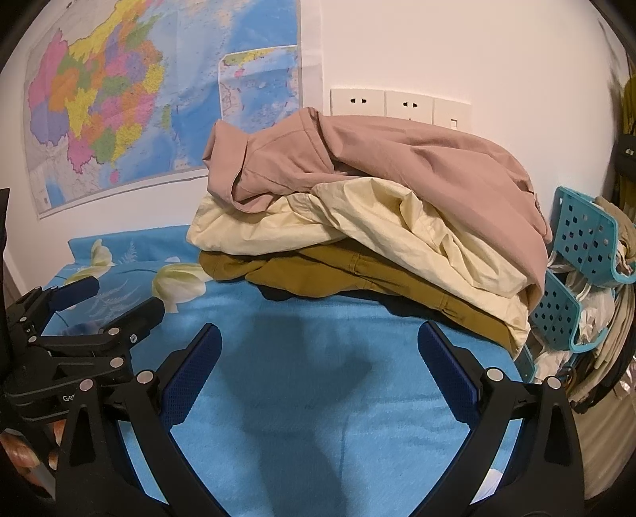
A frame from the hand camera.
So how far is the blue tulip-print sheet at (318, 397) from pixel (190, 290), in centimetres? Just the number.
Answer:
23.9
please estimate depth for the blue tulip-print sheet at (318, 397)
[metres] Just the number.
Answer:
0.204
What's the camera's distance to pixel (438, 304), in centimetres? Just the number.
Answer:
22.9
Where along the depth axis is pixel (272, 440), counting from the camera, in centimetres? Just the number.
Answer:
16.8
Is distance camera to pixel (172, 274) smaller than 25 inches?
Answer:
Yes.
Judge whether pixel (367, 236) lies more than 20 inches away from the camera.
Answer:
No.
